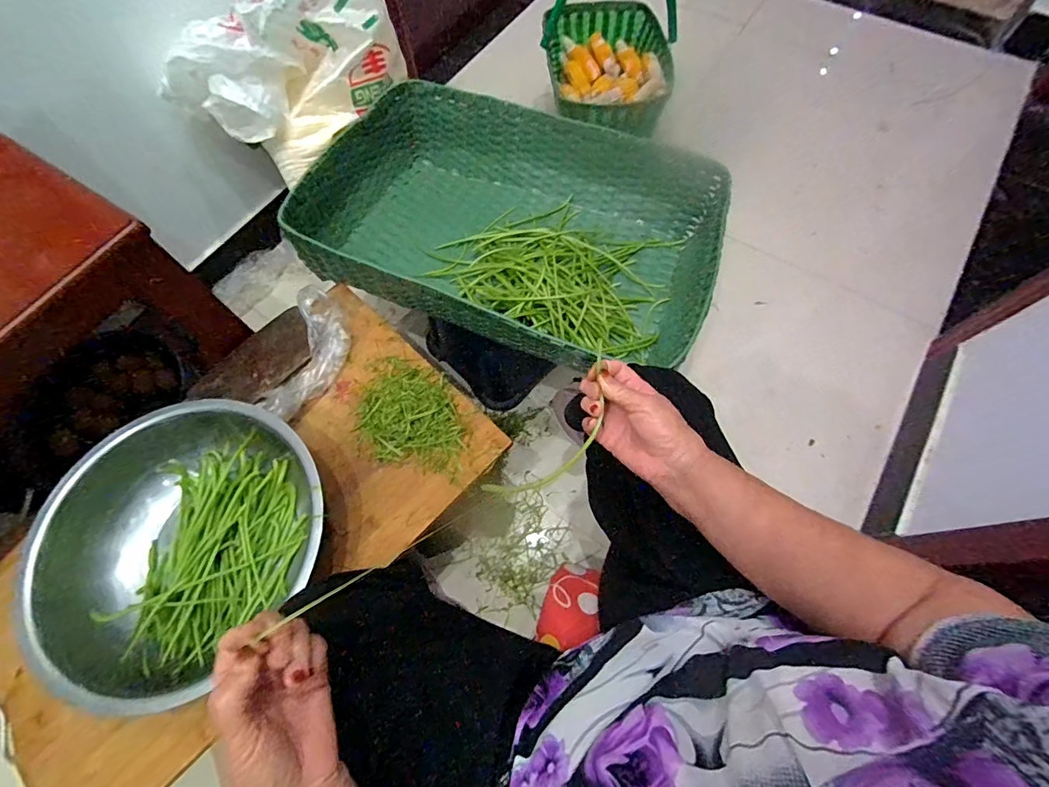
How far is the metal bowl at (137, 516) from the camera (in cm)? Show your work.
Edge pixels: (171, 404), (171, 710)
True size ≈ 38.8 cm
Apparent size = 710 - 404 = 306 px
Focal length ≈ 460 px
Depth = focal length * true size / apparent size = 460 * 38.8 / 306 = 58.3 cm
